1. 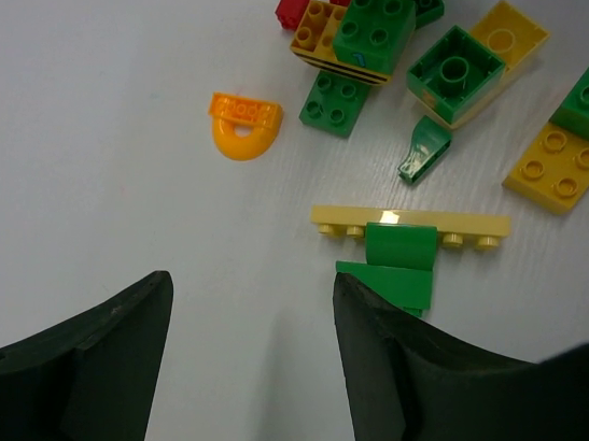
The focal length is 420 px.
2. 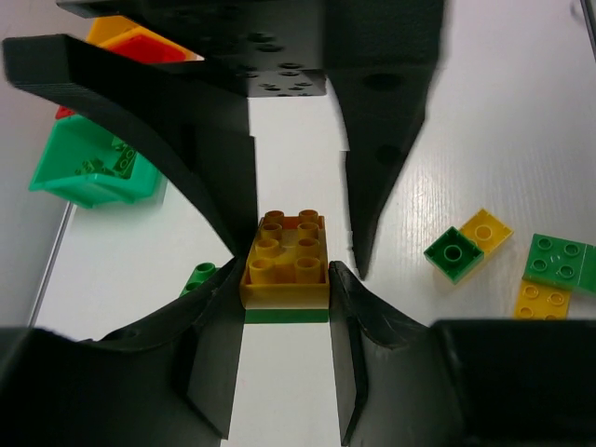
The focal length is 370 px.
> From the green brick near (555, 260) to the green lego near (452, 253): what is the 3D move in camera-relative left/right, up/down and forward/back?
Left 0.060 metres, up 0.002 metres, forward 0.032 metres.
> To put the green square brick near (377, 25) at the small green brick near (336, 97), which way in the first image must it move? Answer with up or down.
Down.
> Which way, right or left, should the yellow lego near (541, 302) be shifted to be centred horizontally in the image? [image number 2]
Left.
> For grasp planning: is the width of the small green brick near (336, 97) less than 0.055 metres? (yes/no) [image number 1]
Yes.
